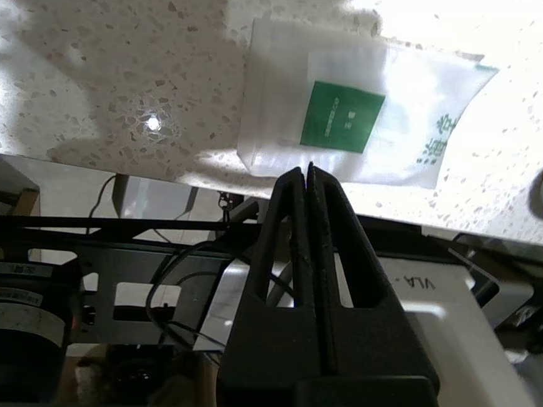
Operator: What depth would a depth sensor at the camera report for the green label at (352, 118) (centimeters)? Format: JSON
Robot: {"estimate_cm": 16.5}
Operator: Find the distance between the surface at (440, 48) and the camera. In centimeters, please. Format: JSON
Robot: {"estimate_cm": 16.0}
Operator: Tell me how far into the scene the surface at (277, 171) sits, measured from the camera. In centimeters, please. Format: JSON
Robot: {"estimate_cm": 18.3}
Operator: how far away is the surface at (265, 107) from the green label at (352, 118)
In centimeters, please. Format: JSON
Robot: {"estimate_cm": 3.6}
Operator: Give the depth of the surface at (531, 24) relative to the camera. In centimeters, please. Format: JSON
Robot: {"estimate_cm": 15.9}
